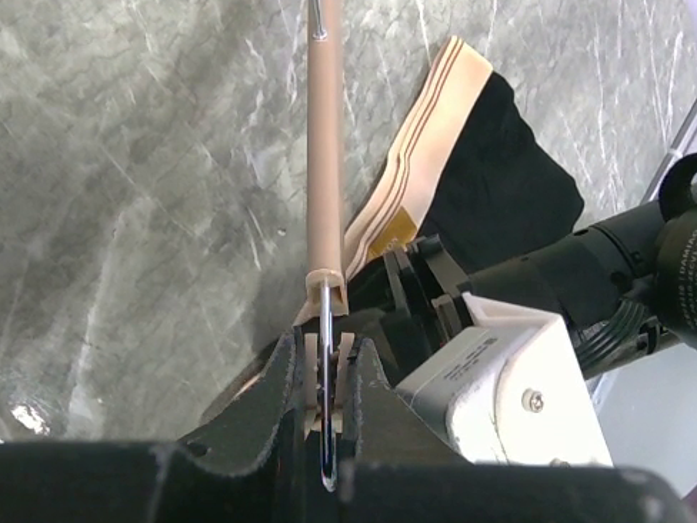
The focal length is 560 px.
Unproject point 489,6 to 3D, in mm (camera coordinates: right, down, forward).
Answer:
(99, -178, 394)

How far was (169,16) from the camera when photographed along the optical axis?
0.248 m

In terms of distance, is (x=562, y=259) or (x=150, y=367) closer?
(x=562, y=259)

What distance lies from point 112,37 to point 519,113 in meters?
0.272

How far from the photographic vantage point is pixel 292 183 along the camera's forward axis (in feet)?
0.955

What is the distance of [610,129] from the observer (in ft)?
1.702

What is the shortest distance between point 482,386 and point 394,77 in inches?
9.70

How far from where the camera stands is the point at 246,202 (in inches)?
10.78

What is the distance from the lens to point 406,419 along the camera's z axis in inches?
3.51

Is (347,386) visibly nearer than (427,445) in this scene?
No

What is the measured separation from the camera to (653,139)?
0.583 m

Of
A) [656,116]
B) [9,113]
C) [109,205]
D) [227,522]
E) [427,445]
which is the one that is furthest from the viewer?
[656,116]

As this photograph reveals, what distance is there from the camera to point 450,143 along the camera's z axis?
355mm

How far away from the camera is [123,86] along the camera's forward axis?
0.236 m

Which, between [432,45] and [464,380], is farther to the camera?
[432,45]

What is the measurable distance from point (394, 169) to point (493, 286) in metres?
0.138

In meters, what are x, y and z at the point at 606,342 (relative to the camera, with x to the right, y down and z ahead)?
(0.095, 0.030, 0.202)

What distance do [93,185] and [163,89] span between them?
0.053m

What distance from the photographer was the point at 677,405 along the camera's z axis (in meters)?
0.650

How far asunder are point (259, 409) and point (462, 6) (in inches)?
13.96

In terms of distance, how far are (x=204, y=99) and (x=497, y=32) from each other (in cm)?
24.0

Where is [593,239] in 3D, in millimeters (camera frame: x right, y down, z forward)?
(94, -8, 213)

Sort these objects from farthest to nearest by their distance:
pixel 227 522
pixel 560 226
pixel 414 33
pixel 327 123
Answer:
pixel 560 226, pixel 414 33, pixel 327 123, pixel 227 522
